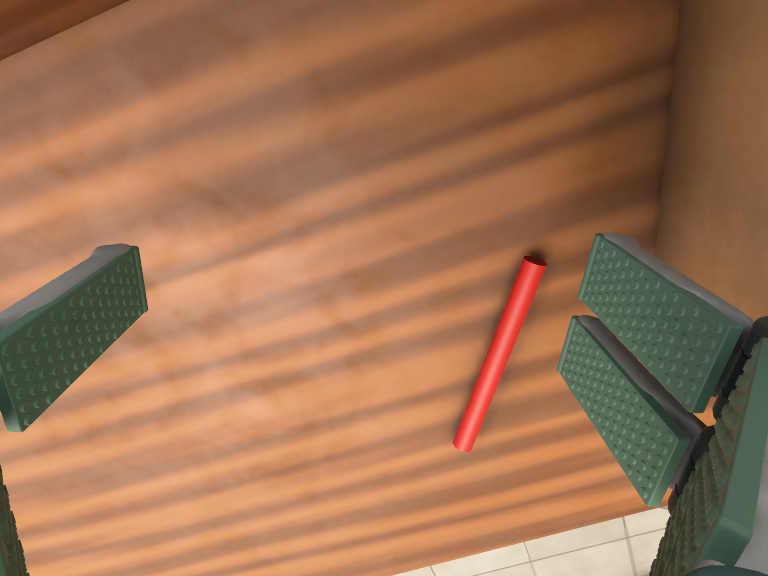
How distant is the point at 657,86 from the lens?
19.7 centimetres

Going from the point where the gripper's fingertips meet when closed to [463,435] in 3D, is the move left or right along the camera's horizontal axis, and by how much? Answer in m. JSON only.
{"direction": "right", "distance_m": 0.053}

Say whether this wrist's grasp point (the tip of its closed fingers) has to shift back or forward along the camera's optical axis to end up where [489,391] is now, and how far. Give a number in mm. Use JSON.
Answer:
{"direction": "forward", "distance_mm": 74}

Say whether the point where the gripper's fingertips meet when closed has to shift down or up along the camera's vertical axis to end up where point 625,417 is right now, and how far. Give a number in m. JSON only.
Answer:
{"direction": "down", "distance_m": 0.038}

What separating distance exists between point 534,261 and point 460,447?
118 mm

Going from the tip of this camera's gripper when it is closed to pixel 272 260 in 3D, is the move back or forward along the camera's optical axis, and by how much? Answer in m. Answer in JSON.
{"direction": "forward", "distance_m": 0.052}

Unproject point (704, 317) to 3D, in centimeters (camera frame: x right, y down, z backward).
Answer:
(7.9, 0.7, -11.4)

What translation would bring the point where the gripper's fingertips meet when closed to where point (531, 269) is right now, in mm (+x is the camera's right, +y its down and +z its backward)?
(78, -11, -44)

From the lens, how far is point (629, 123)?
20.3cm

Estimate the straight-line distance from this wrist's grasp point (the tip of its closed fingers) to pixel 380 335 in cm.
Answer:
7.5

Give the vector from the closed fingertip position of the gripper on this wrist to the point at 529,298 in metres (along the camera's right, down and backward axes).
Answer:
(0.079, 0.003, -0.050)

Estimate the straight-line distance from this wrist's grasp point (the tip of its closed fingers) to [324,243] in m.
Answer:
0.06

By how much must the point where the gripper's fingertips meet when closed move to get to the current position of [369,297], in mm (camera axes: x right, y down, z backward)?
(0, 3, -61)

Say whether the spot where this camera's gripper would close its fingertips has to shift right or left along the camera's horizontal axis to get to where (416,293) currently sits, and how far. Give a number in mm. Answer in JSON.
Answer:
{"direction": "right", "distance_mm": 24}

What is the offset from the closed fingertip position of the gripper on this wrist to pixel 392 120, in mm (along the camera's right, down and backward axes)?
(11, -75, -25)

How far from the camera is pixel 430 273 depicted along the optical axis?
232mm

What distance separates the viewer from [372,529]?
0.31m

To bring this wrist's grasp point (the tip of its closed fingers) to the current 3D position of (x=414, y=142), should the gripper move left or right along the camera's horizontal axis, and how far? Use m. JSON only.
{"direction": "right", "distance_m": 0.021}
